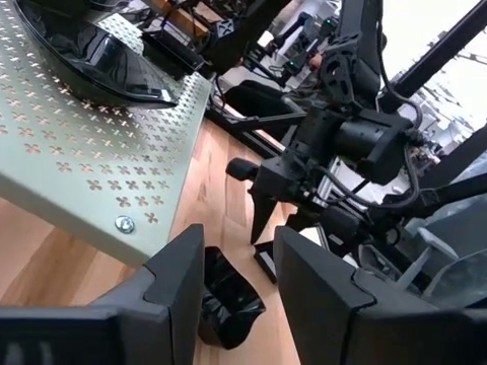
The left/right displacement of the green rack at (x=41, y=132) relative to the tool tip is 9.8 cm to the left.
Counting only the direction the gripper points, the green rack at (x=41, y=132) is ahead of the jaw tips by 6.8 cm.
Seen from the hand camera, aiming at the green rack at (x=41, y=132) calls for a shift up.
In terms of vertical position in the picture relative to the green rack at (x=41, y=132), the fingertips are further down.
